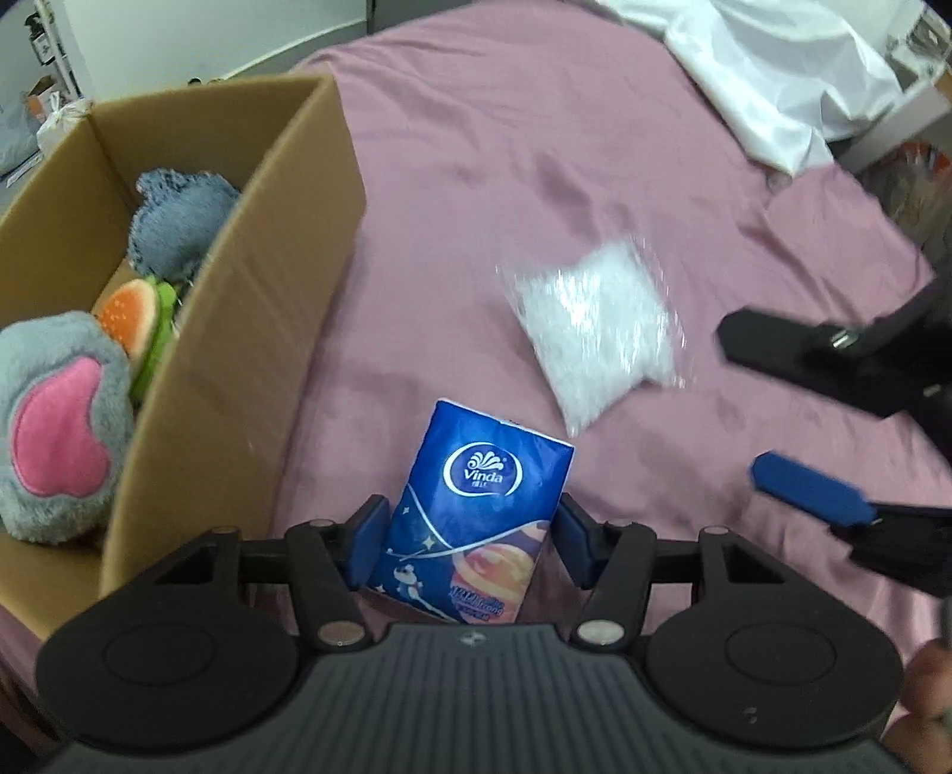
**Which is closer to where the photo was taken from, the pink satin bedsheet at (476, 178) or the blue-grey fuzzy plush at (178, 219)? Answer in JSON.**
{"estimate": "blue-grey fuzzy plush"}

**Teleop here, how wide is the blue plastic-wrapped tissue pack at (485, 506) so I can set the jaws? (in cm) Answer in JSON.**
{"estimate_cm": 5}

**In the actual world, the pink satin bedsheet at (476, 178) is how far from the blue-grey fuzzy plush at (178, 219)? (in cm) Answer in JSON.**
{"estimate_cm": 16}

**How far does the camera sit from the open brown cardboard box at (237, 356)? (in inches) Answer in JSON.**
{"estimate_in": 4}

